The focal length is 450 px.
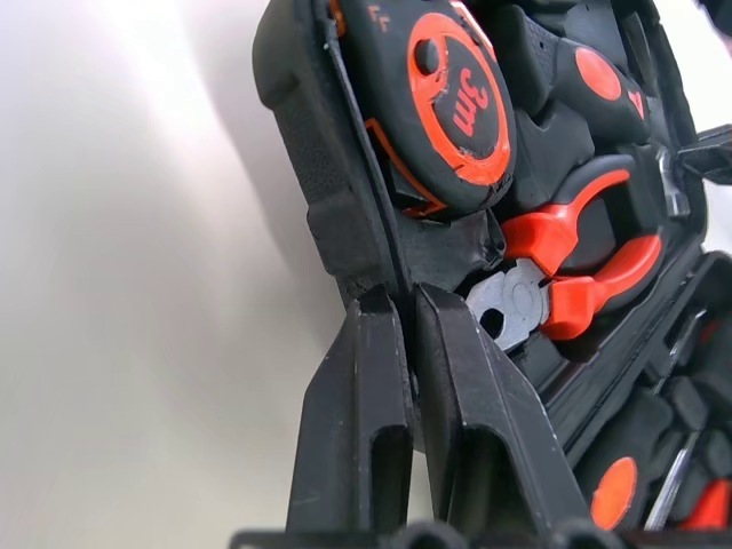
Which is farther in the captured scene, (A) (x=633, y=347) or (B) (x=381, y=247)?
(A) (x=633, y=347)

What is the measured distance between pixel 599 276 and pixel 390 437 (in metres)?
0.125

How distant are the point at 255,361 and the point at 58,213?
2.29 inches

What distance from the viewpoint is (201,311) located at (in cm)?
11.4

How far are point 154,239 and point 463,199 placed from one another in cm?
7.7

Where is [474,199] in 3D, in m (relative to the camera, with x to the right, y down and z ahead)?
(0.025, -0.018, 0.106)

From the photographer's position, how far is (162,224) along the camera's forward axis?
0.382 ft

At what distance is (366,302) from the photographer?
8.6cm

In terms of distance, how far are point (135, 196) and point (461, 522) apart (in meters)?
0.105

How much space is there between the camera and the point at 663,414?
16.2cm

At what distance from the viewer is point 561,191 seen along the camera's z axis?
0.460 ft

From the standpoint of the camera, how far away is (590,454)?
0.145 metres

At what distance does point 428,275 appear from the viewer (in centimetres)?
10.8

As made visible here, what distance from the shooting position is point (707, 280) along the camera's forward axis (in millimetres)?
190

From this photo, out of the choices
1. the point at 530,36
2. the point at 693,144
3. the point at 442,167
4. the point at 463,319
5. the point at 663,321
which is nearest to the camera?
the point at 463,319

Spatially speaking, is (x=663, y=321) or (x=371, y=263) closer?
(x=371, y=263)

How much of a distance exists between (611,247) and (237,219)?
0.437 feet

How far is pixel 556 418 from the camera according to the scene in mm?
131

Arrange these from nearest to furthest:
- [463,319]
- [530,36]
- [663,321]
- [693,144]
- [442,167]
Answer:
[463,319], [442,167], [530,36], [663,321], [693,144]

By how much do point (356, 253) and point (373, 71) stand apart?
1.41 inches

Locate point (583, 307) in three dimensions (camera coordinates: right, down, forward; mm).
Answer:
(67, 10, 139)

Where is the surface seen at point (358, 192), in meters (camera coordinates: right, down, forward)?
(-0.001, -0.016, 0.089)

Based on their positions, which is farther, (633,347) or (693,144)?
(693,144)
